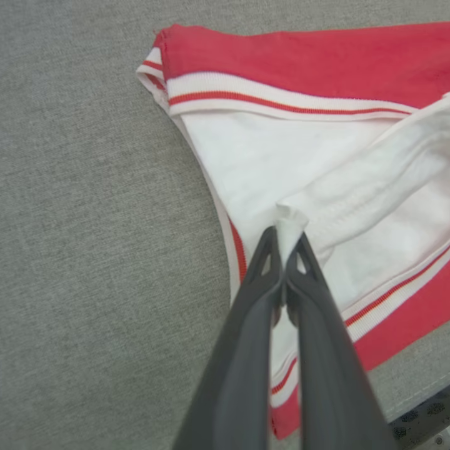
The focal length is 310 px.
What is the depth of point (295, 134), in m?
0.157
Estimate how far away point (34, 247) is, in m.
0.138
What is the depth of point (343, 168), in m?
0.133
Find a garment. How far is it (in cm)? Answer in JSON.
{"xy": [439, 191], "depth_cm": 16.5}
